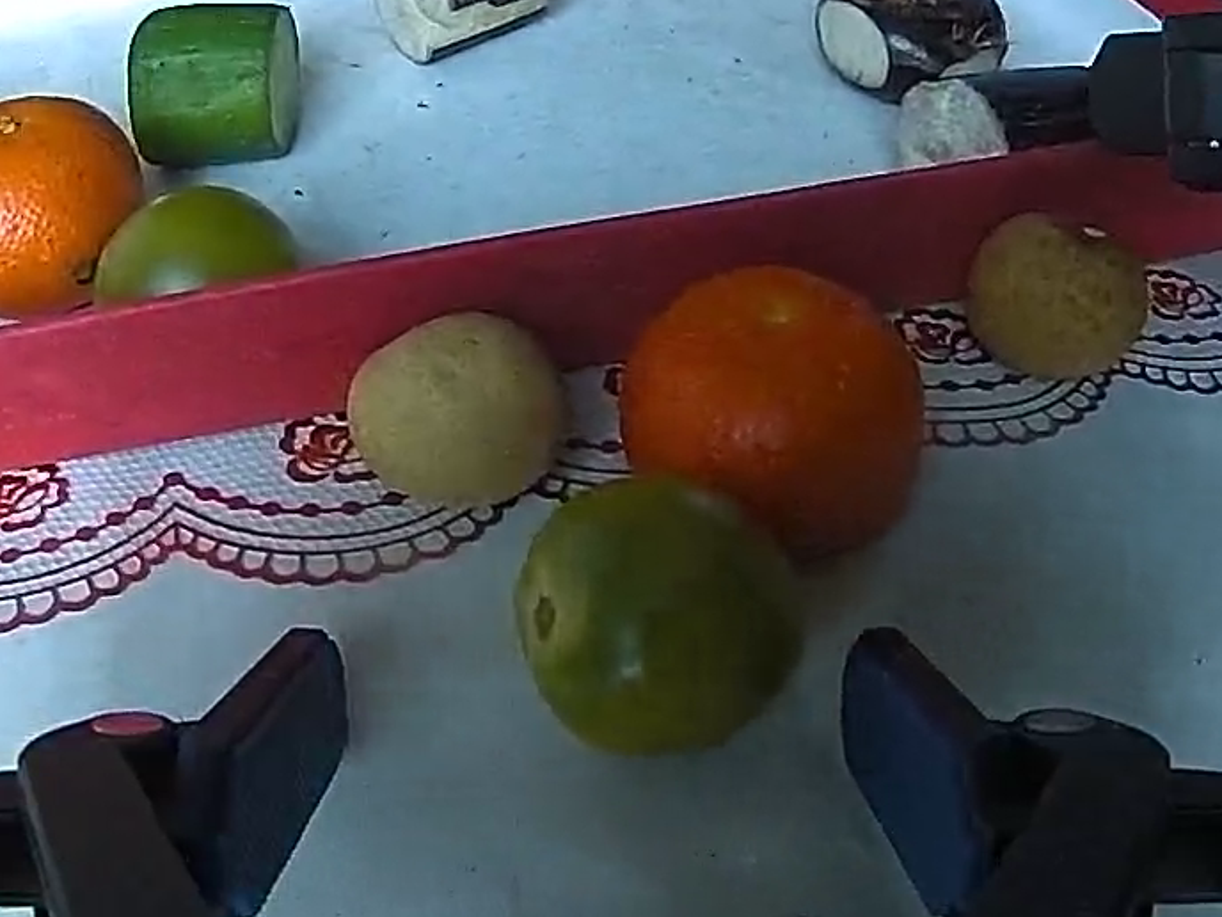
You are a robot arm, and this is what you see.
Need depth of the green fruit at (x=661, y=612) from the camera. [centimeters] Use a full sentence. Looking through the camera, the green fruit at (x=661, y=612) is about 14.4 centimeters away.
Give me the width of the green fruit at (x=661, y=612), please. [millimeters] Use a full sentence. The width across the green fruit at (x=661, y=612) works out to 34 millimeters.
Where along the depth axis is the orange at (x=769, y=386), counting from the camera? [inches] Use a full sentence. In this image, the depth of the orange at (x=769, y=386) is roughly 6.9 inches.
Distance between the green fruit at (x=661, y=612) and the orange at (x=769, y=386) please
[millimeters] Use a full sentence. Taking depth into account, the green fruit at (x=661, y=612) and the orange at (x=769, y=386) are 43 millimeters apart.
